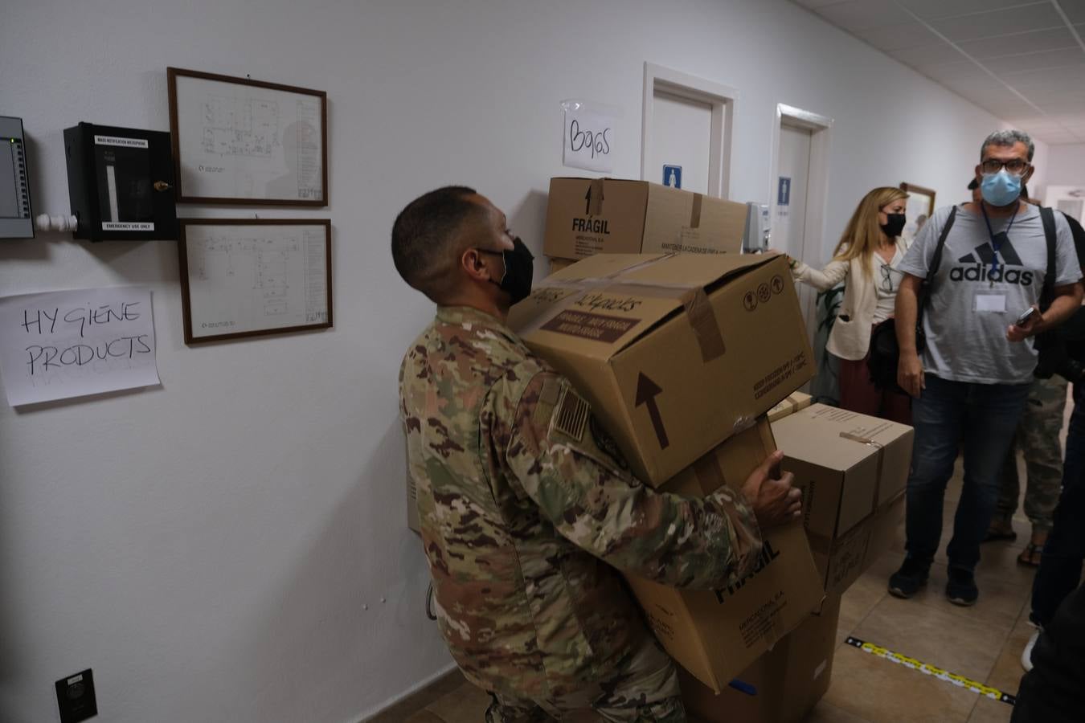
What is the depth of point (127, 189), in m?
1.320
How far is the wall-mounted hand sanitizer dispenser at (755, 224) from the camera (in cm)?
323.6
